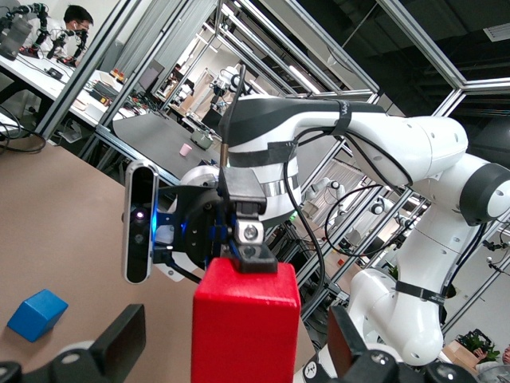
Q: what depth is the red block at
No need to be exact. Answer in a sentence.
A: It's 14 centimeters away.
